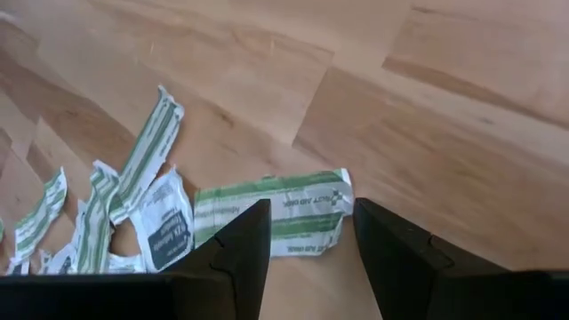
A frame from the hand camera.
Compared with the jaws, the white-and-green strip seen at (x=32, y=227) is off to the left.
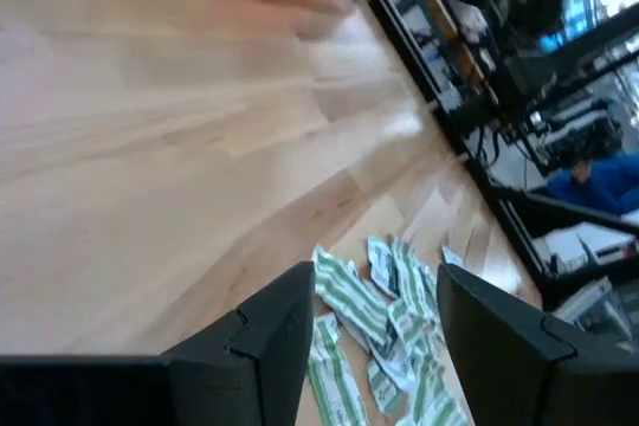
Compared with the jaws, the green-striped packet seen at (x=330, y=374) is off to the left.
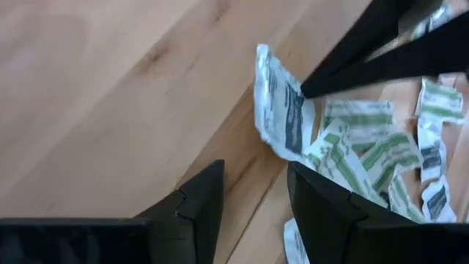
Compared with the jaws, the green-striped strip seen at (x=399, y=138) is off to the right.
